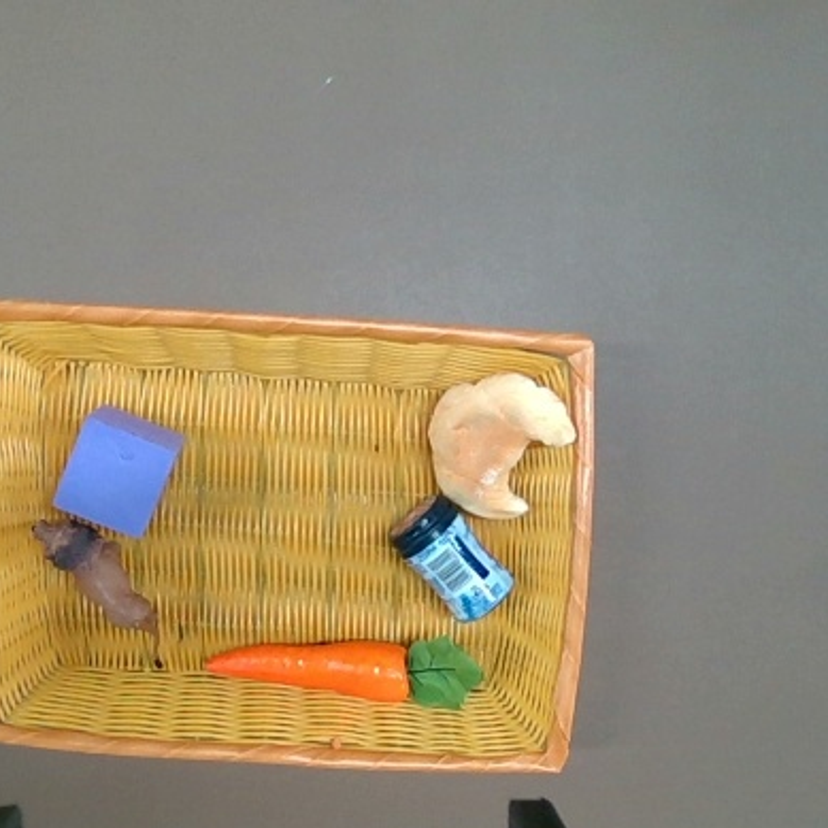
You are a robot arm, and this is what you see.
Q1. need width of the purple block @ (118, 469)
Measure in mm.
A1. around 58 millimeters

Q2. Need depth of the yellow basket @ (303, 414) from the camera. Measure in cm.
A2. around 56.6 centimeters

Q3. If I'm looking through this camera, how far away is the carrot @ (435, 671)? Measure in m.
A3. around 0.558 meters

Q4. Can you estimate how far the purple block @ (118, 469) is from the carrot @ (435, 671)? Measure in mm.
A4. around 248 millimeters

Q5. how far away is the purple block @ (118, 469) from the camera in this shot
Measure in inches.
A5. around 20.1 inches

